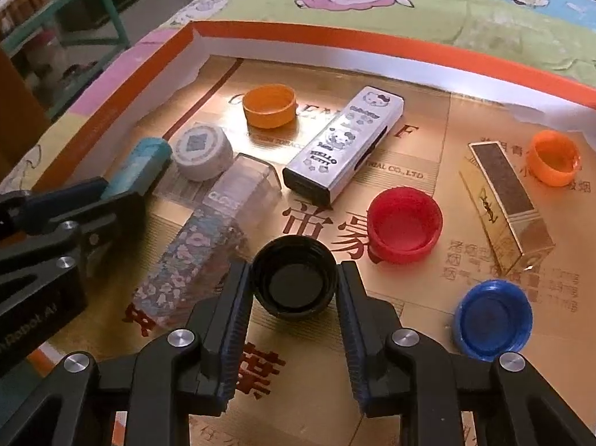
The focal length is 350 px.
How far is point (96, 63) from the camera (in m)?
1.404
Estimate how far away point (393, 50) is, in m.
0.194
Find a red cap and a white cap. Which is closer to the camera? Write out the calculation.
Red cap: at (403, 217), depth ≈ 14.0 cm
White cap: at (203, 152), depth ≈ 16.9 cm
Compare the depths: 14.0 < 16.9
Answer: red cap
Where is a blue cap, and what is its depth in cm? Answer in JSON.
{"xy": [492, 322], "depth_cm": 10.7}
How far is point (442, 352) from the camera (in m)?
0.070
